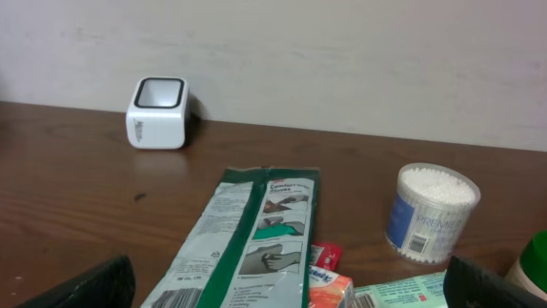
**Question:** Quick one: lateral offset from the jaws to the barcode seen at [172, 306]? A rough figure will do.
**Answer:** Left by 8 centimetres

